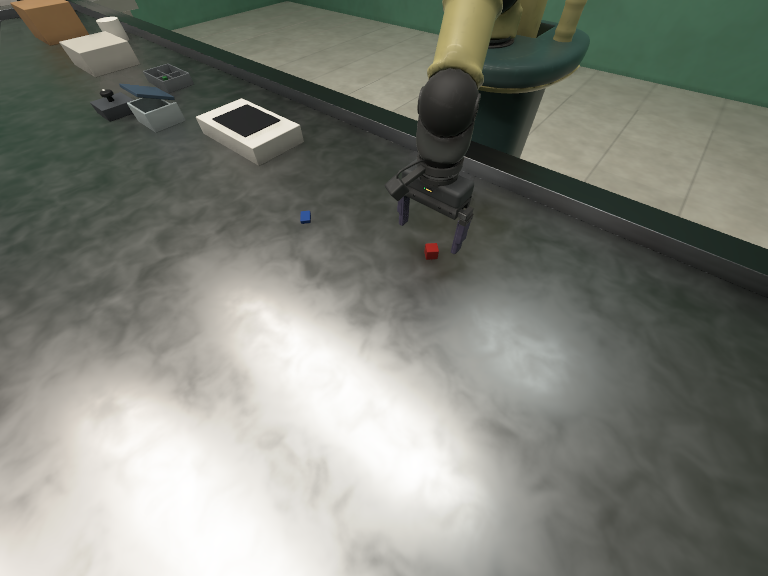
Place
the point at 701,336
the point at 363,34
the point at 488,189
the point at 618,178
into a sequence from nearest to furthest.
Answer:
the point at 701,336
the point at 488,189
the point at 618,178
the point at 363,34

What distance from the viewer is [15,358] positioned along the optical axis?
0.496 metres

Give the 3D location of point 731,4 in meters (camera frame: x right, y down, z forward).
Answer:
(3.007, -2.453, 2.626)

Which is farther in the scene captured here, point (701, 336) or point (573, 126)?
point (573, 126)

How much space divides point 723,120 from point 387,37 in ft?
12.818

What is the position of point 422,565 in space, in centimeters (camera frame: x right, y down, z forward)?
(4.3, 31.1, 34.0)

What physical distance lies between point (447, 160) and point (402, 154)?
458mm

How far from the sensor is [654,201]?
2.065 metres

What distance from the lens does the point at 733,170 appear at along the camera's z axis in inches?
89.15

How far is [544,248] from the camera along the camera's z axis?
624 mm

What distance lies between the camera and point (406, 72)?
347.8 centimetres

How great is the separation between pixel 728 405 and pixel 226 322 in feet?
2.575

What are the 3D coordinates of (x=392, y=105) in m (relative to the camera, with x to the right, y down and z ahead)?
(0.084, -1.794, 2.983)

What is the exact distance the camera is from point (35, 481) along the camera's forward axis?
393 mm

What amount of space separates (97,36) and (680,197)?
132.27 inches

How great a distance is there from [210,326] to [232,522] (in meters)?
0.294

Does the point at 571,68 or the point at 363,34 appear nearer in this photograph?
the point at 571,68

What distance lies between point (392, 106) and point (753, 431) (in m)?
3.255

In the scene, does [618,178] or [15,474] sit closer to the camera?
[15,474]

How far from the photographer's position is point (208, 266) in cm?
60.8

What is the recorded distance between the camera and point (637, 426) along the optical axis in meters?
0.422

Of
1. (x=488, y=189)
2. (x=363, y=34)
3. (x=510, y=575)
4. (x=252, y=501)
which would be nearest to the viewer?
(x=510, y=575)

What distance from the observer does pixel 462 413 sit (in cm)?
43.6
